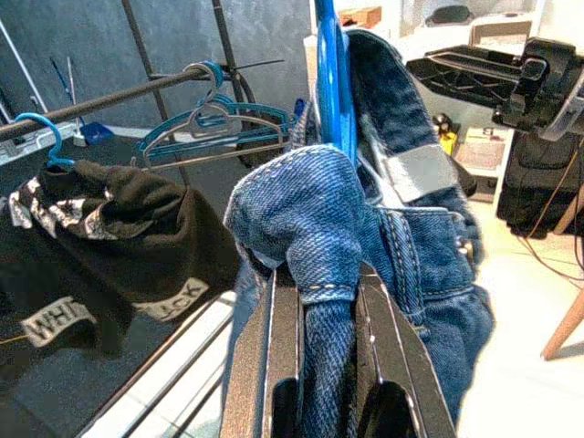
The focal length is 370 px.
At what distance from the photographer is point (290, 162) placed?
0.089 metres

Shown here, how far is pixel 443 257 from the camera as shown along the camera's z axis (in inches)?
5.56

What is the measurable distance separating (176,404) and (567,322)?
116.0 cm

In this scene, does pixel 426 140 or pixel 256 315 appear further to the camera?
pixel 426 140

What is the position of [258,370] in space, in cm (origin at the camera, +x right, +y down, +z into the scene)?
(-0.6, 2.7, 6.6)

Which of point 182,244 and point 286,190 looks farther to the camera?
point 182,244

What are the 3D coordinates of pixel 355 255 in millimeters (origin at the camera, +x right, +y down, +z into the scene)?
(14, 8, 85)

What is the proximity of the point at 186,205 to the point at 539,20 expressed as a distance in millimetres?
1429

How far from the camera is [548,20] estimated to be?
128.8cm

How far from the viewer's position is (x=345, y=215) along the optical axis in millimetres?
87

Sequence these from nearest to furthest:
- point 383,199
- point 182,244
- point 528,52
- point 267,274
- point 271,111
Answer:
point 267,274
point 383,199
point 528,52
point 182,244
point 271,111

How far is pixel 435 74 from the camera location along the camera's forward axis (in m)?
0.282

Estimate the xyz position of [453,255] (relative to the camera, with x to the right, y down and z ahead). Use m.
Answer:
(0.061, 0.014, 0.144)

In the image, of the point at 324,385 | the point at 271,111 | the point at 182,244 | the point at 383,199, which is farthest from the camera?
the point at 271,111

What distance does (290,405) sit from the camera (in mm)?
66

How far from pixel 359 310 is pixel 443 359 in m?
0.070

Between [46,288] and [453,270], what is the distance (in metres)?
0.543

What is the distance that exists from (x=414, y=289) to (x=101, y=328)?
0.563m

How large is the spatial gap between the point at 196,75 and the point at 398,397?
64.8cm

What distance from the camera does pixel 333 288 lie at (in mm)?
78

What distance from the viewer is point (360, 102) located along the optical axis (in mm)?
219

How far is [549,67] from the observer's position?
0.248 metres

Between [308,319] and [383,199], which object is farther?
[383,199]
